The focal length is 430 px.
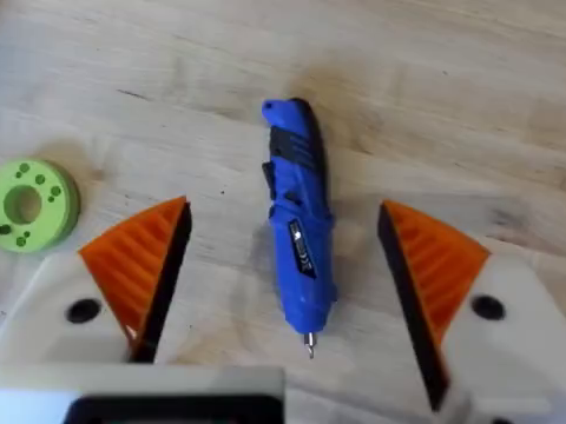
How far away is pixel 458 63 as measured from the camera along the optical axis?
397 mm

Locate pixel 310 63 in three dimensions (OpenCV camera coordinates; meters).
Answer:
(0.026, -0.141, 0.406)

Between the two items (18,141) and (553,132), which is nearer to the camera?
(553,132)

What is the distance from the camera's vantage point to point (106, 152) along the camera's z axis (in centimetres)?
41.6

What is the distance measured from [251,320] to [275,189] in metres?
0.127

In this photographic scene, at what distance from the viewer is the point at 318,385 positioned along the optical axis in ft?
1.301

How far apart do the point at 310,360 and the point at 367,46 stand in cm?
29.7

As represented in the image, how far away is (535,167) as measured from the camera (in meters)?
0.390

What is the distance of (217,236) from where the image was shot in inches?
16.00

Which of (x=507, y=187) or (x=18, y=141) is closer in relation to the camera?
(x=507, y=187)

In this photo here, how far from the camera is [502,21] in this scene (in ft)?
1.298

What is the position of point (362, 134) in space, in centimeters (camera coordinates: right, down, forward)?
(7.4, -7.2, 40.1)

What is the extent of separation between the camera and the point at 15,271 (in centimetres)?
41.8

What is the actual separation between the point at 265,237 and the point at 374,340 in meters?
0.136

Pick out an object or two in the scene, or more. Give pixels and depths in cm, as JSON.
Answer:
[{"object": "lime-green disc", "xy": [27, 203], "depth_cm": 41.6}, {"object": "screwdriver", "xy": [296, 236], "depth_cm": 36.0}]

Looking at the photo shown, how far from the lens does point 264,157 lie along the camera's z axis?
0.406 m

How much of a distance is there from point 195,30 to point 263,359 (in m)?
0.321
